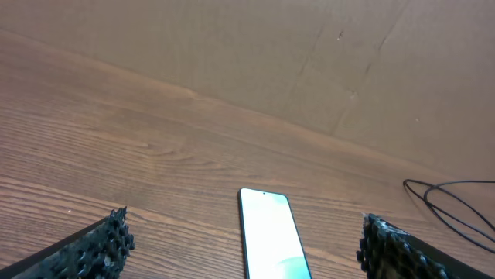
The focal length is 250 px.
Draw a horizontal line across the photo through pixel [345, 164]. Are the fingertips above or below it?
In the photo, the fingertips are below pixel [345, 164].
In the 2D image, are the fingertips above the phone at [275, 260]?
Yes.
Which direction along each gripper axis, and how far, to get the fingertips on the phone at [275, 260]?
Relative to the gripper's fingertips, the phone is positioned 3.1 cm to the right, 17.2 cm down and 12.1 cm forward.
